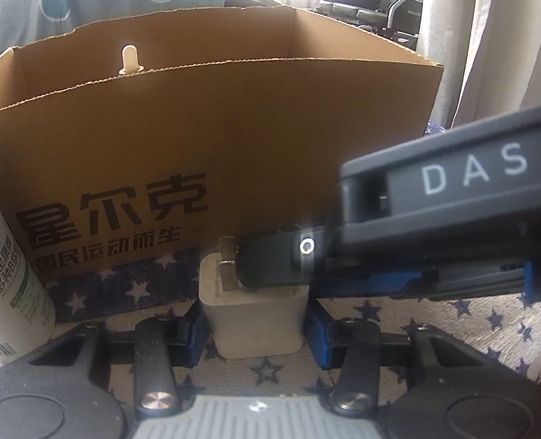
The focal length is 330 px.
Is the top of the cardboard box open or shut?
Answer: The top of the cardboard box is open.
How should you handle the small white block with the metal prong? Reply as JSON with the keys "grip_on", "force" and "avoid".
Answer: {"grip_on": "the two opposite sides of the white body", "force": "gentle but firm", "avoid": "pressing on or bending the metal prong"}
For my depth test, please say which of the point at x=68, y=22 and the point at x=54, y=222 is the farther object.
Answer: point at x=68, y=22
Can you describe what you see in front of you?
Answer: My gripper is at a small white block with a metal prong, resting on a cloth patterned with stars. Behind it is a brown cardboard box with Chinese characters printed on its side, and a white cylindrical container is partly in view on the left. A dark arm-like part marked with the letters DAS reaches in from the right.
I need the actual distance from the white charger plug at x=256, y=314 to the star-patterned blanket at x=433, y=314, not the on-screen one. [metres] Number only.
Answer: 0.124
Report the depth difference of the star-patterned blanket at x=433, y=314 with respect to the white charger plug at x=256, y=314. [metres] Number only.
Answer: 0.058
depth from camera for the cardboard box at x=208, y=136
[metres] Number only.
Answer: 0.162
